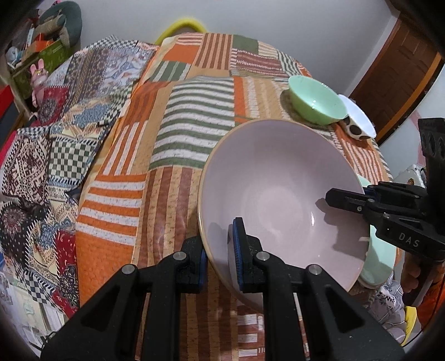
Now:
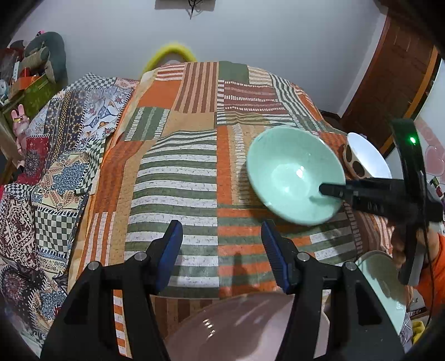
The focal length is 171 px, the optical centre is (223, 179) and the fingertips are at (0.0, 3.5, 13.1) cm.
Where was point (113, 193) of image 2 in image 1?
[145, 110]
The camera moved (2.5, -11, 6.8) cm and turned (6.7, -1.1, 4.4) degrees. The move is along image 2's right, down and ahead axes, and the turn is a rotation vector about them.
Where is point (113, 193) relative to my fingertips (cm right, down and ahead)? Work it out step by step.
Match in image 1: (145, 110)
Lens distortion: too large to triangulate
Depth by eye ≈ 23.5 cm
Right of the camera ≈ -17.8 cm
Down from the camera ≈ 2.4 cm
From the fingertips = (right, down, depth) - fingertips = (-17.8, 2.4, 23.5) - (0.0, 3.5, 13.1) = (-17.8, -1.1, 10.4) cm
Between the fingers? no
